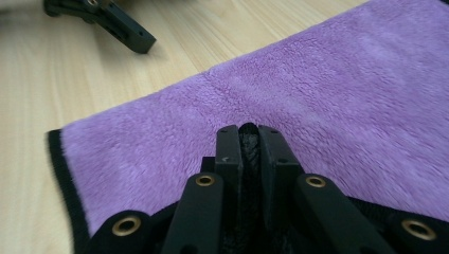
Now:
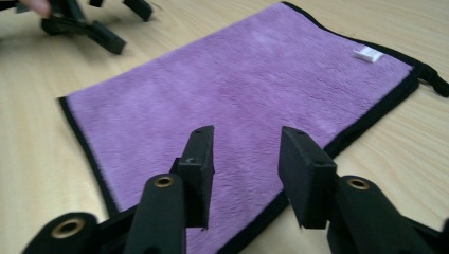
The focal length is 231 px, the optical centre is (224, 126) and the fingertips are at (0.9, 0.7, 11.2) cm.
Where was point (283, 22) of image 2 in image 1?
[415, 22]
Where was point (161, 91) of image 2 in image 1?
[207, 129]
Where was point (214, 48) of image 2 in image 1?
[298, 61]
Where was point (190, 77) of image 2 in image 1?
[257, 109]
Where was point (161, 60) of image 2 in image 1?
[211, 75]
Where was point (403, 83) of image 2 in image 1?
out of view
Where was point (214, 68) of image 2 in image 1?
[298, 102]
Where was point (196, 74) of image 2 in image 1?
[267, 104]
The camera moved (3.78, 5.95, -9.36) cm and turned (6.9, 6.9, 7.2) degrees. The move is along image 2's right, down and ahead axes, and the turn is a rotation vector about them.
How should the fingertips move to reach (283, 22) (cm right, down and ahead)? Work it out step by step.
Match in image 1: (415, 22)
Lens distortion: small
Corrected for the turn = (415, 22) rotated by (-6.9, -6.9, -7.2) degrees = (354, 42)
Disparity in x = 354 − 283 = 71 px
Pixels from centre = 354 − 224 = 130 px
Depth = (focal length × move right − pixels from centre × move ahead) ÷ disparity = (231 × 3.78 − 130 × (-9.36)) ÷ 71 = (873.18 − (-1216.8)) ÷ 71 = 2089.98 ÷ 71 = 29.4 cm
Right of the camera = (x − centre x) × depth ÷ focal length = (283 − 224) × 29.4 ÷ 231 = 7.5 cm
Down from the camera = (y − centre y) × depth ÷ focal length = (22 − 126) × 29.4 ÷ 231 = -13.2 cm
Offset = (right, down, depth) − fingertips = (7.5, -13.2, 29.4) − (0.9, 0.7, 11.2) = (6.6, -13.9, 18.2) cm
Between the fingers? no
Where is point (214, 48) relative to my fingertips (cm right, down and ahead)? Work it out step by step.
Match in image 1: (298, 61)
Lens distortion: small
Corrected for the turn = (298, 61) rotated by (-6.9, -6.9, -7.2) degrees = (260, 85)
Disparity in x = 260 − 214 = 46 px
Pixels from centre = 260 − 224 = 36 px
Depth = (focal length × move right − pixels from centre × move ahead) ÷ disparity = (231 × 3.78 − 36 × (-9.36)) ÷ 46 = (873.18 − (-336.96)) ÷ 46 = 1210.14 ÷ 46 = 26.3 cm
Right of the camera = (x − centre x) × depth ÷ focal length = (214 − 224) × 26.3 ÷ 231 = -1.1 cm
Down from the camera = (y − centre y) × depth ÷ focal length = (48 − 126) × 26.3 ÷ 231 = -8.9 cm
Offset = (right, down, depth) − fingertips = (-1.1, -8.9, 26.3) − (0.9, 0.7, 11.2) = (-2.0, -9.6, 15.1) cm
Between the fingers? no
